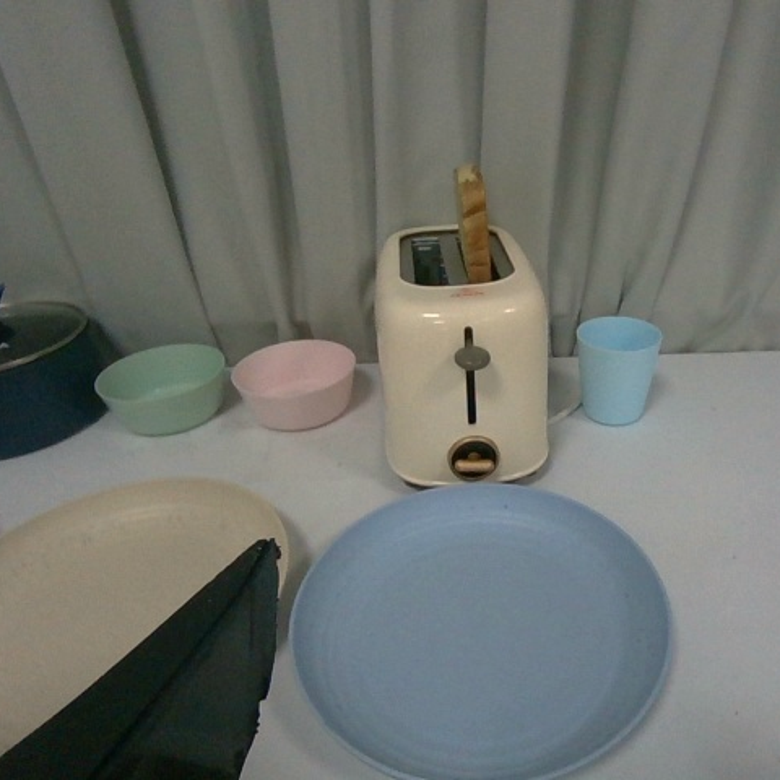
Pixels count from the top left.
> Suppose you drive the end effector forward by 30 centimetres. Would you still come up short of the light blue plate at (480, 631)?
no
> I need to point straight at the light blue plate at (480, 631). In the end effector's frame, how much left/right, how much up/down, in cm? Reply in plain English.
The in-plane displacement from the gripper axis to the light blue plate at (480, 631) amounts to 0.1 centimetres to the right and 25.6 centimetres down.
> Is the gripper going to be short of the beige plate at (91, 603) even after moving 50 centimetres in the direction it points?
no
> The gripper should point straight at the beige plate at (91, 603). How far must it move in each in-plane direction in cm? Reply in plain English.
Correction is 25.6 centimetres to the left and 26.2 centimetres down.
